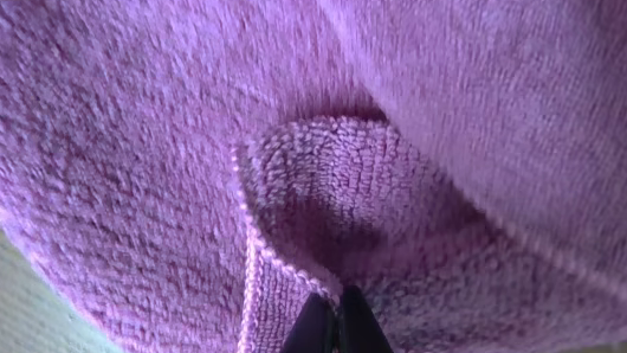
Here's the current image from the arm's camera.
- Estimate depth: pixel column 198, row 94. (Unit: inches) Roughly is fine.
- approximately 4in
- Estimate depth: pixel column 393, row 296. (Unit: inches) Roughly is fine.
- approximately 4in
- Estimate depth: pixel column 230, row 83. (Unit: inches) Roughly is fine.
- approximately 4in
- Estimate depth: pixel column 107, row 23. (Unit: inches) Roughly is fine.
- approximately 4in
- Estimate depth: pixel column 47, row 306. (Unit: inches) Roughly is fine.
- approximately 5in
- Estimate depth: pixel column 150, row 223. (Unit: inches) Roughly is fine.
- approximately 4in
